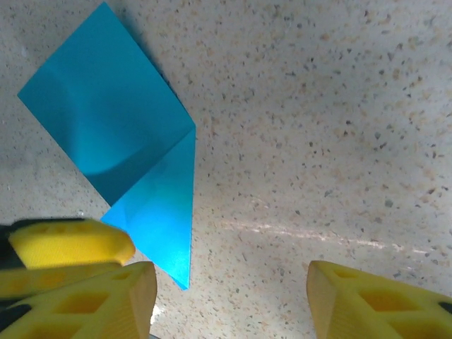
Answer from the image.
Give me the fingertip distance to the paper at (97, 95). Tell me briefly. The straight-line distance between the gripper tips and the paper at (97, 95) is 6.8 inches.
